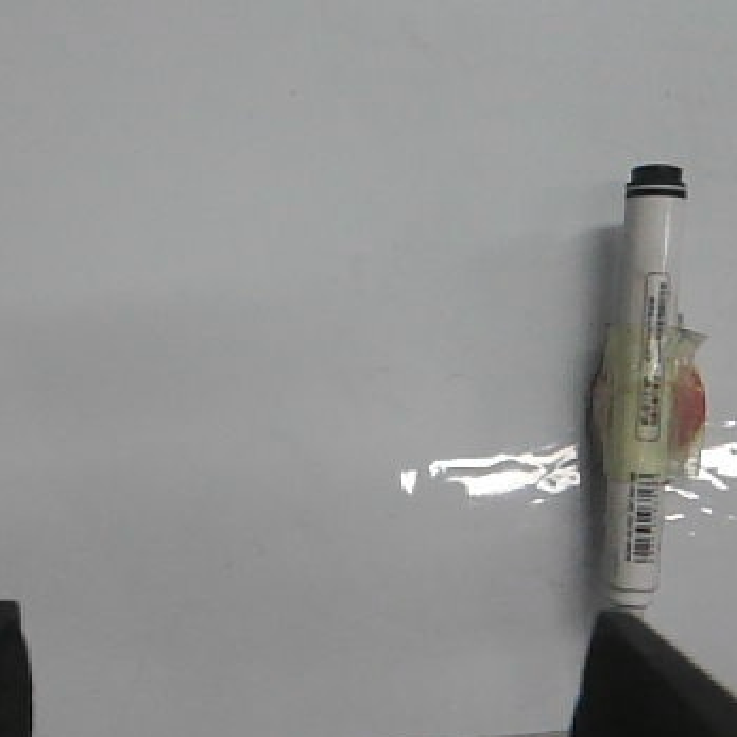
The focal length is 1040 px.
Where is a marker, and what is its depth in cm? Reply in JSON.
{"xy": [640, 340], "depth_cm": 27.6}
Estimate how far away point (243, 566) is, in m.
0.306
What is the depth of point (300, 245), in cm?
30.4
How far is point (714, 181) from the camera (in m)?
0.301
